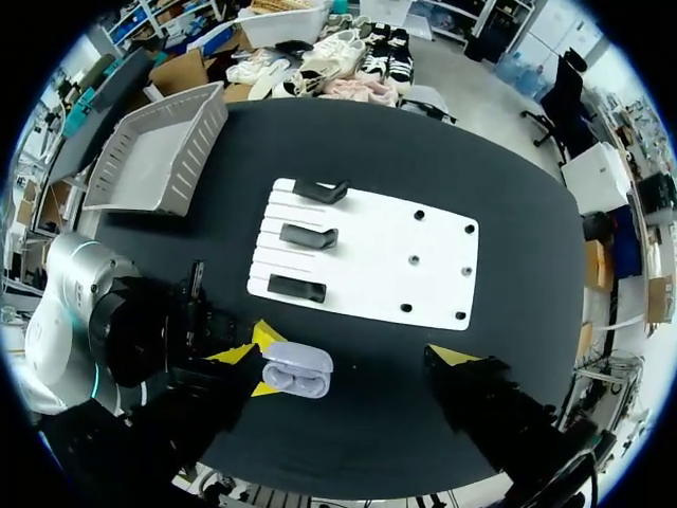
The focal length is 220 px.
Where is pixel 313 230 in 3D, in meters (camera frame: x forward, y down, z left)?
(0.277, -0.045, 0.037)

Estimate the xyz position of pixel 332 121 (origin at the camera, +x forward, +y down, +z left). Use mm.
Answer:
(310, -237, 17)

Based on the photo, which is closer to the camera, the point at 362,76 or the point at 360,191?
the point at 360,191

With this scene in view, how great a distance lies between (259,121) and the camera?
1.017 ft

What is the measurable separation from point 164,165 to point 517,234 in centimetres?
66.1

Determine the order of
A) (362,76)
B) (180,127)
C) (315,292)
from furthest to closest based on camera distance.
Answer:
(362,76), (180,127), (315,292)

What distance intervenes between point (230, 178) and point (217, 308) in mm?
196

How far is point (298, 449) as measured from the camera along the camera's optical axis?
0.247 meters

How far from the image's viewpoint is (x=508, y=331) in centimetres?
27.2

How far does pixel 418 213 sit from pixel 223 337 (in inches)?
10.25

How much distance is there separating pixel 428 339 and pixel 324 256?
17.5cm

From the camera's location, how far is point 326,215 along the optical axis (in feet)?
0.917

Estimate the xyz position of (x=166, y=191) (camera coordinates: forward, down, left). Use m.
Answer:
(0.218, -0.101, 0.237)

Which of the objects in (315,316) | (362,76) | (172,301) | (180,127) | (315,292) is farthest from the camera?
(362,76)

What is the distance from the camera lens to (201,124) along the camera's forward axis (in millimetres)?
245

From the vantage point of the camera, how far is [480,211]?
294 mm

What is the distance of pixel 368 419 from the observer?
0.839 feet

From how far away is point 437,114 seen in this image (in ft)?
3.406

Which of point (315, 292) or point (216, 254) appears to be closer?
point (315, 292)

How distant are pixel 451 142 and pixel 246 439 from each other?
0.593 metres

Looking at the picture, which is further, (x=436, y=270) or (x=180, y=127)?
(x=180, y=127)

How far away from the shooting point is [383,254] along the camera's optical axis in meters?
0.275

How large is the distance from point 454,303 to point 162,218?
478 mm
